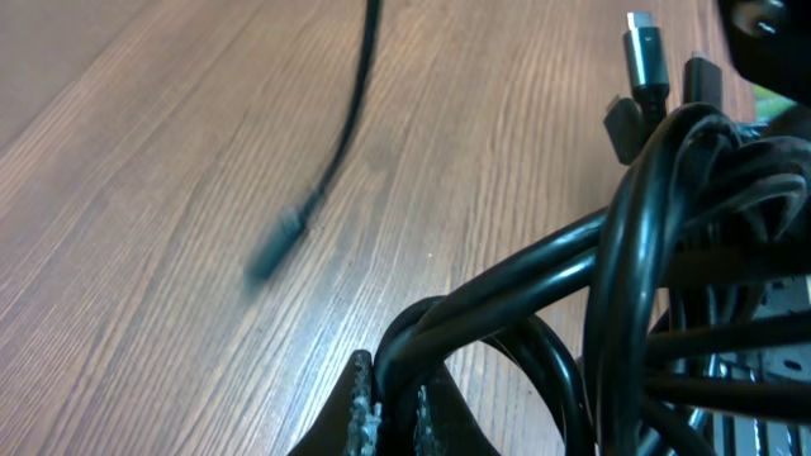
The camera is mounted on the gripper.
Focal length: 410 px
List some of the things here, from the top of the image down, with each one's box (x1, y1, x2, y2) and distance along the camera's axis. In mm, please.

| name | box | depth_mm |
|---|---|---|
| black cable | [246, 0, 381, 289] | 397 |
| black cable | [584, 105, 735, 453] | 64 |
| black cable | [418, 209, 606, 332] | 75 |
| black cable | [663, 242, 811, 288] | 89 |
| black cable | [379, 251, 594, 402] | 82 |
| black cable | [484, 315, 594, 455] | 89 |

